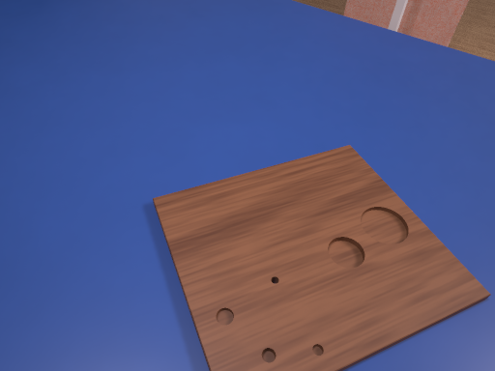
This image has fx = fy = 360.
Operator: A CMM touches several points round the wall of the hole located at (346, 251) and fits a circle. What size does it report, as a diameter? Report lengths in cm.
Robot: 3
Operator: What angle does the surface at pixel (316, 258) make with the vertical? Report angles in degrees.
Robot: 90
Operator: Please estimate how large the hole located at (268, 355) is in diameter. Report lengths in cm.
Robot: 1
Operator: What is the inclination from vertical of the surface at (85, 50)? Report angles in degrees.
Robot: 90
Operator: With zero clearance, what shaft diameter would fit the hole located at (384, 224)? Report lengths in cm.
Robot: 4
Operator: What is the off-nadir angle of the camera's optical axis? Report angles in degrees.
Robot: 44
